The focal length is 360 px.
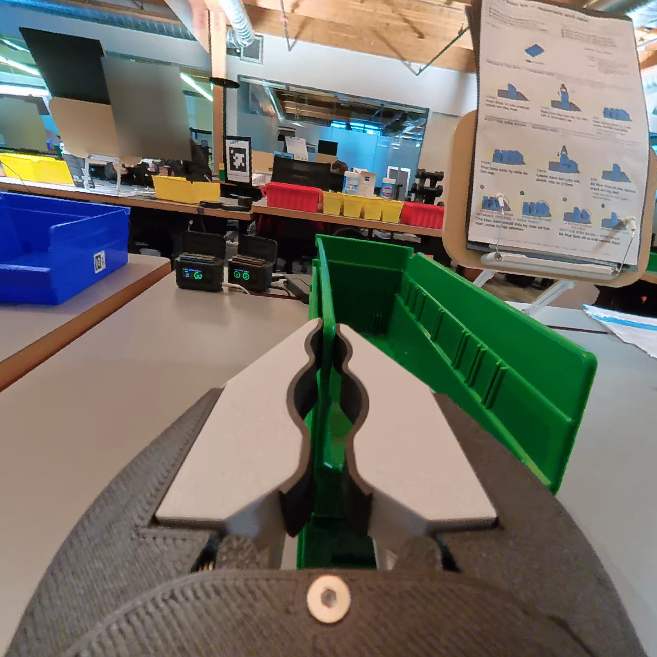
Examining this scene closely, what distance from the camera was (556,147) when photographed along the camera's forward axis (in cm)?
56.2

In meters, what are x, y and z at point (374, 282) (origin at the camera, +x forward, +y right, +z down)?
(0.386, 0.051, -0.047)

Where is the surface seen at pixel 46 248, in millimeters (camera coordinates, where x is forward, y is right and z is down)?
(705, -532, -145)

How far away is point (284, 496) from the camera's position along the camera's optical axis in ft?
0.217

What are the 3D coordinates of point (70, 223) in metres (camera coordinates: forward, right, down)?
(0.492, -0.339, -0.134)

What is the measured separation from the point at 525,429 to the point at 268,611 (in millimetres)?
151

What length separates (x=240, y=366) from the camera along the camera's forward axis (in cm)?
41.7

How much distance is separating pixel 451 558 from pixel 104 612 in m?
0.053

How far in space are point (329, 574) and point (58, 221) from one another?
2.761 feet

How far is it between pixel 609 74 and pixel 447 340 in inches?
26.13

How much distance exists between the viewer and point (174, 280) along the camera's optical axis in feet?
2.240

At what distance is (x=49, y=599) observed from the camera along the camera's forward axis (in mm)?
51

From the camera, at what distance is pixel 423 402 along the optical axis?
90mm

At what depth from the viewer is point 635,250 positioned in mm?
562

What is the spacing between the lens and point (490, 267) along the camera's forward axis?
21.58 inches

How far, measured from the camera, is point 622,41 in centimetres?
63.3
